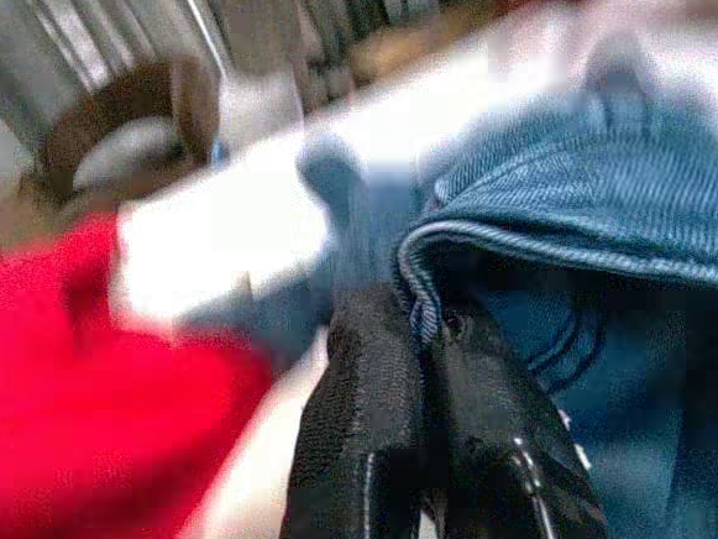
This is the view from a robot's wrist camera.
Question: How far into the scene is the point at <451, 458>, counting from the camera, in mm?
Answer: 61 mm or so.

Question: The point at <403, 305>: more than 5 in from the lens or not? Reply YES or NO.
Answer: NO

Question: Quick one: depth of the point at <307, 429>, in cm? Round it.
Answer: The camera is 6 cm from the point at <307, 429>.

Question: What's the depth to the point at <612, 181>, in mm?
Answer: Somewhere near 80 mm.

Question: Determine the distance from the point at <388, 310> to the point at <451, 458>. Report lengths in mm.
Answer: I'd say 23 mm.

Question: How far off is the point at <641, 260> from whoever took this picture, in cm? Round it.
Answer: That's 7 cm.

